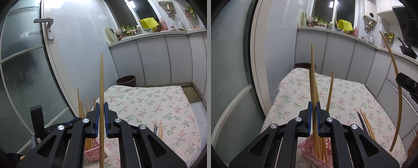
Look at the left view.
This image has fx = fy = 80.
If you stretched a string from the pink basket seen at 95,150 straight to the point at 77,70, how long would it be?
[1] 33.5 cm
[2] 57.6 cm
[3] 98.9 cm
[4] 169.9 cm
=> [2] 57.6 cm
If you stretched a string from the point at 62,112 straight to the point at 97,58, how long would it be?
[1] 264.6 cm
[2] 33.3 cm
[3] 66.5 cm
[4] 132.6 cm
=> [3] 66.5 cm
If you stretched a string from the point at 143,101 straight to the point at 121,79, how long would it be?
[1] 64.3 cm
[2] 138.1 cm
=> [1] 64.3 cm
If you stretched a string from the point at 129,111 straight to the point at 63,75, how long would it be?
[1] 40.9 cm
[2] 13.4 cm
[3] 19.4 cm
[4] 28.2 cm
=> [1] 40.9 cm
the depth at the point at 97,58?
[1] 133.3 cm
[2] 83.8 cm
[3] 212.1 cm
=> [2] 83.8 cm
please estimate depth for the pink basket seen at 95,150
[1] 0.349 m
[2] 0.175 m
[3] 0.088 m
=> [2] 0.175 m
